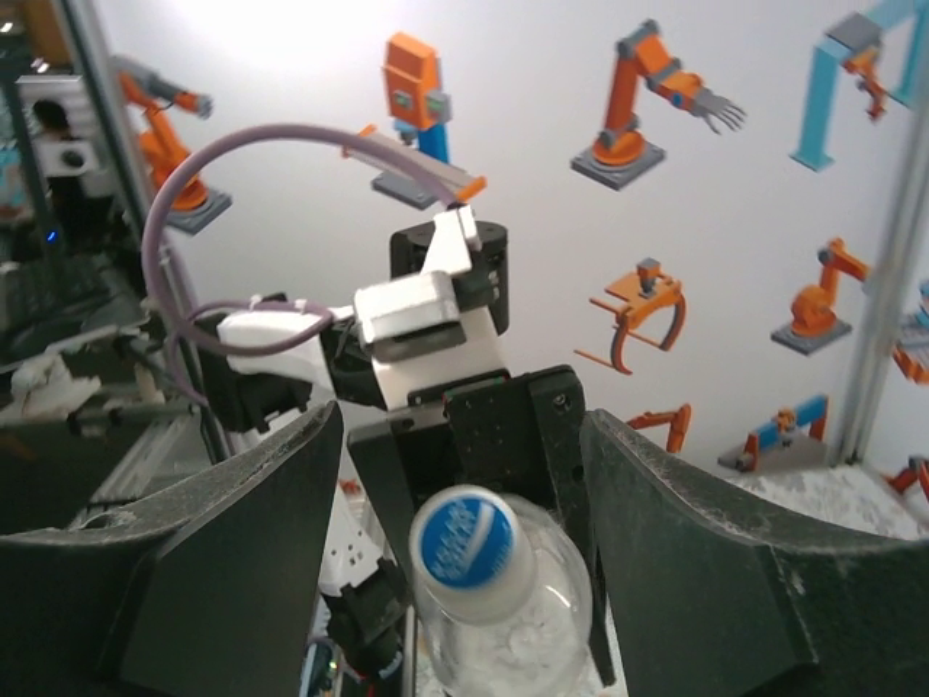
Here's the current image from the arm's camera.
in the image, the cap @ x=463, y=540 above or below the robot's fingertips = below
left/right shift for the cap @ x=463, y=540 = right: 0.001 m
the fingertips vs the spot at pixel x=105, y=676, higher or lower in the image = higher
